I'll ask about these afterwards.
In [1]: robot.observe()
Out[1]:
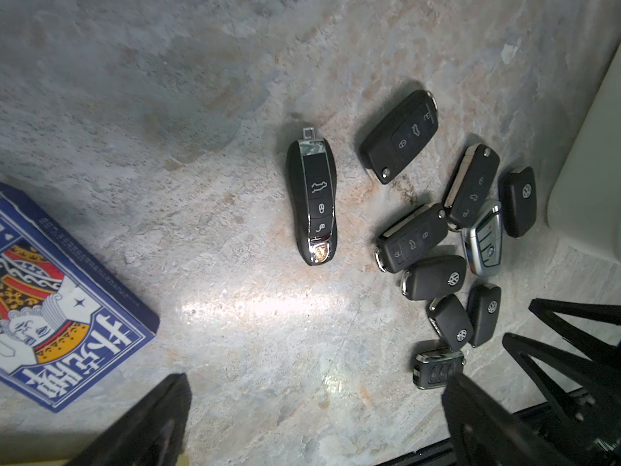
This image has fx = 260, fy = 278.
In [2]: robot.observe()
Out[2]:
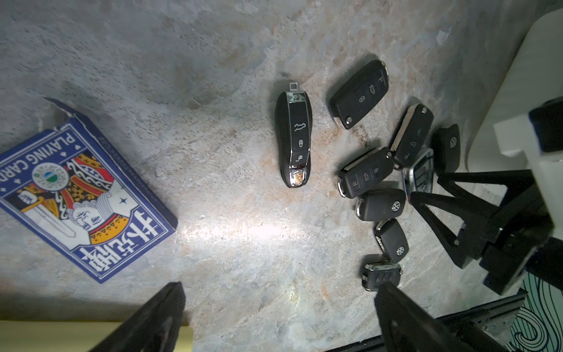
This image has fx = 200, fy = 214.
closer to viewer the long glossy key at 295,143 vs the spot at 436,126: long glossy key at 295,143
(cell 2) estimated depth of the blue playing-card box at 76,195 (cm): 12
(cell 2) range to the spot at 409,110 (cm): 21
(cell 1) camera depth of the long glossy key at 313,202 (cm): 16
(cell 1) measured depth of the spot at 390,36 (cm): 17
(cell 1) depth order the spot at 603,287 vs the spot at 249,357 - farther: spot at 603,287
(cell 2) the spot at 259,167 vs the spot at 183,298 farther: spot at 259,167
